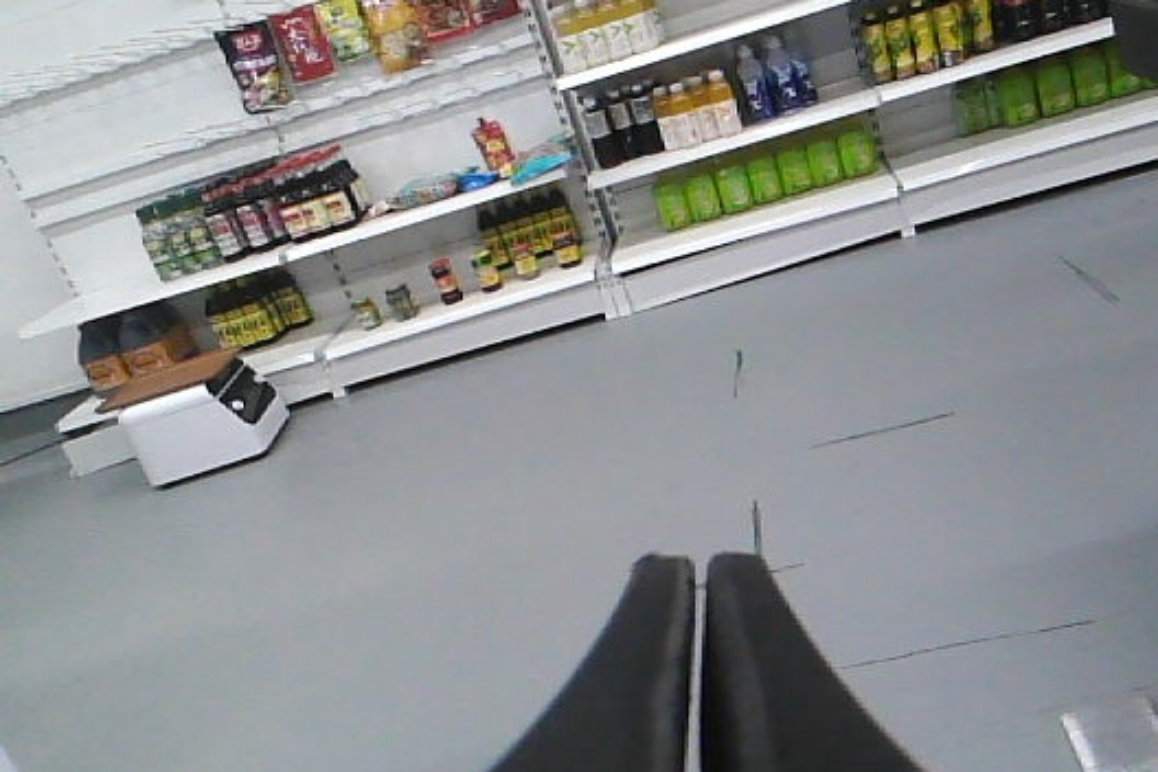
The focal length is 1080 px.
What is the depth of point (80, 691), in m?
2.169
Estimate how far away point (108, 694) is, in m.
2.124
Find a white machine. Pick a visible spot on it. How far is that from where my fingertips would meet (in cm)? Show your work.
Where the fingertips would meet: pixel (695, 638), depth ≈ 12.0 cm
White machine: pixel (198, 417), depth ≈ 306.2 cm
Forward = object depth - fingertip depth = 306.2 - 12.0 = 294.2 cm
Right of the fingertips ≈ -138.7 cm
Down from the fingertips ≈ 10.8 cm
Distance = √(forward² + right² + down²) = √(294.2² + (-138.7)² + 10.8²) = 325.4 cm
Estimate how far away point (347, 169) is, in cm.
341.6
